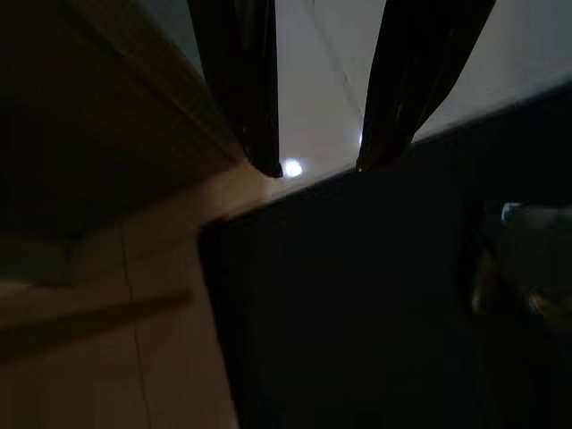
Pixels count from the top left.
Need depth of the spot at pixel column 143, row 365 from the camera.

Roughly 69.7 centimetres.

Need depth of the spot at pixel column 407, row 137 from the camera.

Roughly 8.6 centimetres.

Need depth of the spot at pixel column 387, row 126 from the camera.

Roughly 8.3 centimetres.

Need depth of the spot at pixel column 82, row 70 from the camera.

Roughly 40.1 centimetres.

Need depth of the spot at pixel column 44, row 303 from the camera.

Roughly 83.4 centimetres.

